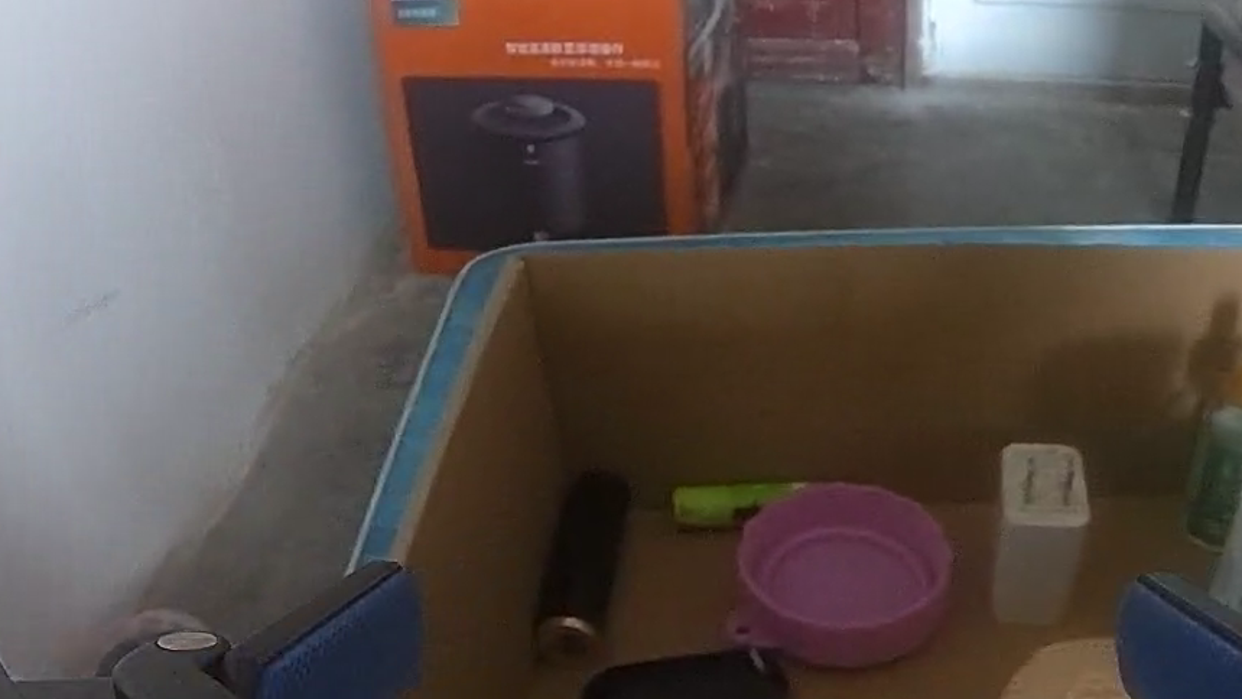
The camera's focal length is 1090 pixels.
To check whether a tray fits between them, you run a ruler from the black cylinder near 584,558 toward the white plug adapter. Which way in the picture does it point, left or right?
Right.
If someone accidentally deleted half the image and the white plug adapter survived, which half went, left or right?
Left.
